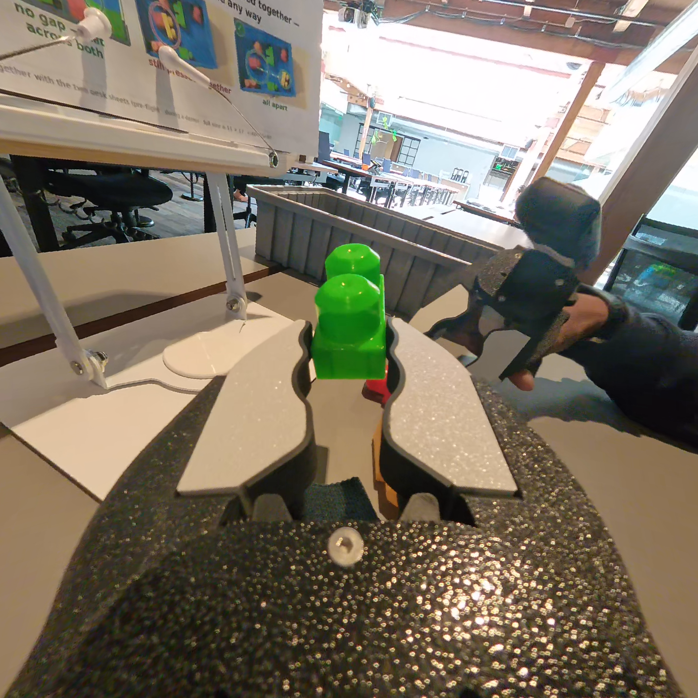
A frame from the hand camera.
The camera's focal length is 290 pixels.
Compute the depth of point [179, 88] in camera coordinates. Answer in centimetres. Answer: approximately 18.6 centimetres
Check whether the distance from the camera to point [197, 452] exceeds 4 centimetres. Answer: yes
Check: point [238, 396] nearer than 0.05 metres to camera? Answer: no
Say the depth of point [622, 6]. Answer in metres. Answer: approximately 3.623 metres
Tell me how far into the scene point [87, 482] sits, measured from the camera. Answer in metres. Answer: approximately 0.155 metres
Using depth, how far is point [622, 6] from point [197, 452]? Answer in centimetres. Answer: approximately 651.5 centimetres
